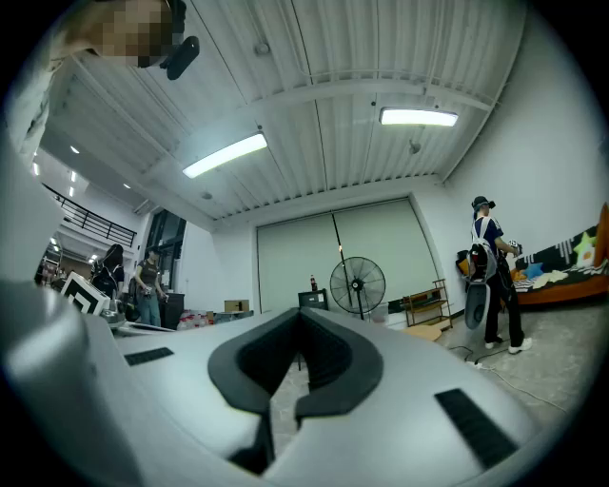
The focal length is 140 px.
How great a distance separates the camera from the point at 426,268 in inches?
83.58

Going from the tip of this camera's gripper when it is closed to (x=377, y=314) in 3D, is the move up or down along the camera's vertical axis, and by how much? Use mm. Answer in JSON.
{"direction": "down", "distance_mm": 1076}

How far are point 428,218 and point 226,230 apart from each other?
168.07 inches

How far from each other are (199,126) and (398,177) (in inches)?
136.06

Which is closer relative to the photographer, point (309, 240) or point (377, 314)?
point (377, 314)

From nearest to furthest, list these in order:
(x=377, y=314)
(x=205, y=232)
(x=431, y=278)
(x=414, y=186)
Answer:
(x=377, y=314), (x=431, y=278), (x=414, y=186), (x=205, y=232)

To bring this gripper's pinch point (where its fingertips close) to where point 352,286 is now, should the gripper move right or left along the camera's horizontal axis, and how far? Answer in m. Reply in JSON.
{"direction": "right", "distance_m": 0.690}

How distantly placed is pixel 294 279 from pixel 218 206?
85.29 inches

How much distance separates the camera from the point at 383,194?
253.7 centimetres

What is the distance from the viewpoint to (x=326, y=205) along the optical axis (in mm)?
2740

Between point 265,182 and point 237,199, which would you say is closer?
point 265,182

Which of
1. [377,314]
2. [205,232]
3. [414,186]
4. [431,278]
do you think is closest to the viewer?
[377,314]

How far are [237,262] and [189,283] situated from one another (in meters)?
1.56

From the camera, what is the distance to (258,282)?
2758mm

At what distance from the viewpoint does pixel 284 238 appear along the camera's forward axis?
2.97m

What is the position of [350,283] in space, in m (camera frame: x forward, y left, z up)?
(1.886, -0.663, -0.628)

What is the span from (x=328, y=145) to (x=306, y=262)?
2.00 metres

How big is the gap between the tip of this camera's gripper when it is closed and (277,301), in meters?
2.76

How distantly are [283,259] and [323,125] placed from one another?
234.5cm

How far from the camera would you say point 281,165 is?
2080mm

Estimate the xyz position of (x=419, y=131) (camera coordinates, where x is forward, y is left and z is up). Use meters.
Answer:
(1.495, -1.750, 1.613)

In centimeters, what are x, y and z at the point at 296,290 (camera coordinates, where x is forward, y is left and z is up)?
(255.9, 11.9, -95.9)

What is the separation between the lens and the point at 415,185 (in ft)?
7.98

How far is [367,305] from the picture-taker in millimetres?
1727

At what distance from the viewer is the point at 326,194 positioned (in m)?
2.77

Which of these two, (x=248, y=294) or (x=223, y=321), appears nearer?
(x=223, y=321)

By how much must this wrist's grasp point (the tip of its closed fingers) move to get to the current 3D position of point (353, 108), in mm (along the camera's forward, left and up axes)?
(1194, -607, 1594)
